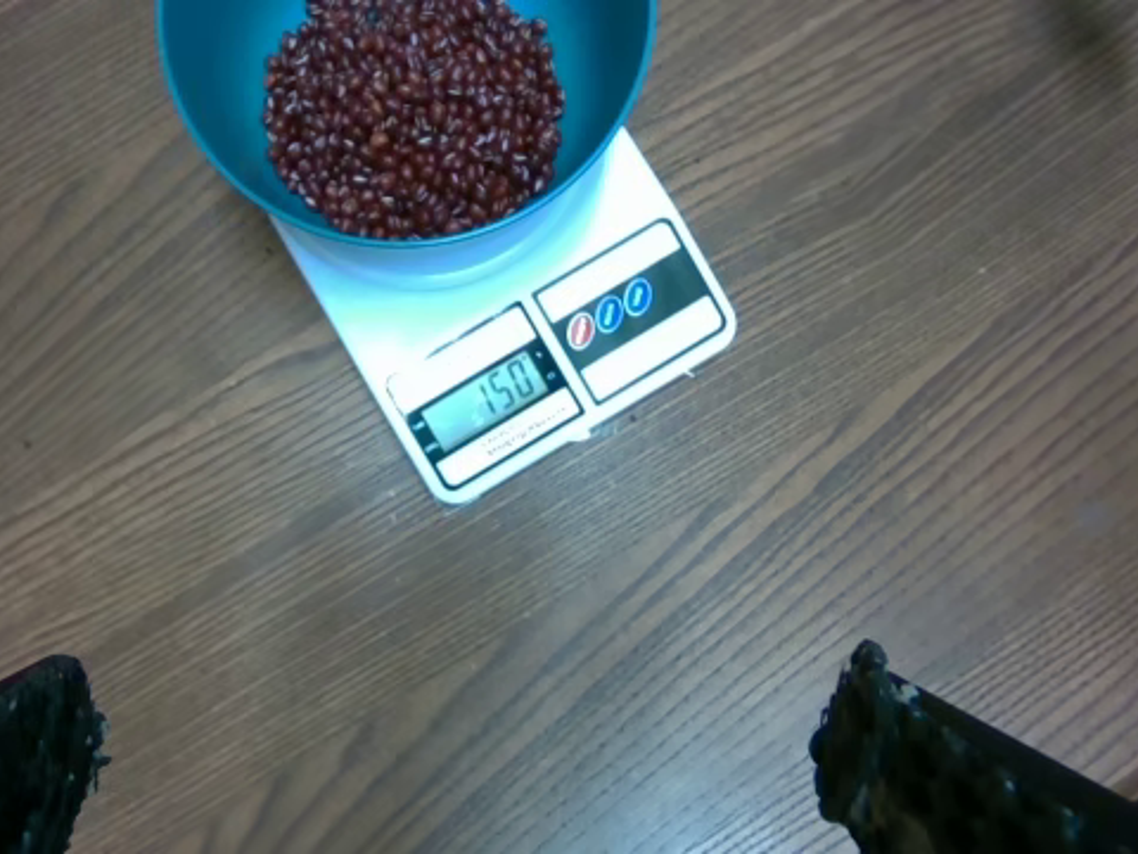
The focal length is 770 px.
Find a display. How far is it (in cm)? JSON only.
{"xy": [510, 387], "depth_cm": 33.3}
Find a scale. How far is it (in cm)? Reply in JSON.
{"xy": [515, 330], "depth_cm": 33.0}
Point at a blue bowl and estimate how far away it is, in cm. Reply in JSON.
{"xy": [216, 34], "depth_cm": 28.5}
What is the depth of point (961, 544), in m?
0.342
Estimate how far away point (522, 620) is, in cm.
34.1
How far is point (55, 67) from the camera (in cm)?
36.3
